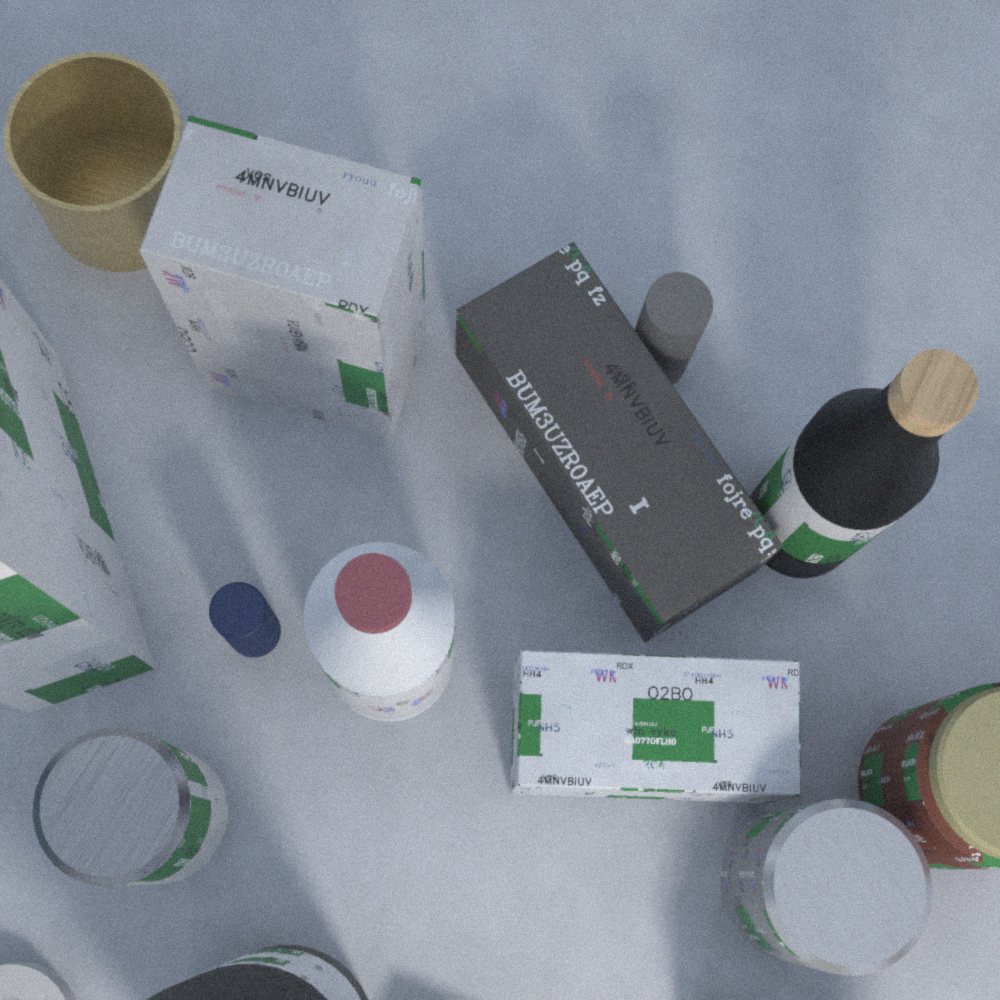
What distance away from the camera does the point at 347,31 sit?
0.85 metres

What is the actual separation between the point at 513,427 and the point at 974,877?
0.33 meters

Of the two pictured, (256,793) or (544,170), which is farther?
(544,170)

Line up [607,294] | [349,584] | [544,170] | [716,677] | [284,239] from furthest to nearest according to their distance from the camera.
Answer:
[544,170]
[607,294]
[716,677]
[284,239]
[349,584]

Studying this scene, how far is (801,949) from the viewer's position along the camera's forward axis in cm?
63.7

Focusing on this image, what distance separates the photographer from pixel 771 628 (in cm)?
78.1

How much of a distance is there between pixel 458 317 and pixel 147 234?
179 millimetres

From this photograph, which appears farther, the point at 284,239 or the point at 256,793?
the point at 256,793

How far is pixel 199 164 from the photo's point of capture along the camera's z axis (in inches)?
24.90

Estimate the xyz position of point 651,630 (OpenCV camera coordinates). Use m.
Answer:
(0.075, 0.065, 0.744)

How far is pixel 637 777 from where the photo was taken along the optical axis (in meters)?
0.68

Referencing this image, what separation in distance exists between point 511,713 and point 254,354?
0.22 metres

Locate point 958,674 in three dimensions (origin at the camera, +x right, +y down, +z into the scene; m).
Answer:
(0.238, 0.091, 0.778)

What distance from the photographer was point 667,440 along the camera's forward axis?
2.397 feet

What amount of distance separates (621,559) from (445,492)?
0.12 metres

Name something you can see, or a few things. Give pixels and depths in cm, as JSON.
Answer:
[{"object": "can", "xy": [828, 886], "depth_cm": 64.3}]

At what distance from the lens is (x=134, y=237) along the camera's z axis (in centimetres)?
77.7

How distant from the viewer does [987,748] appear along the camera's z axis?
25.43 inches
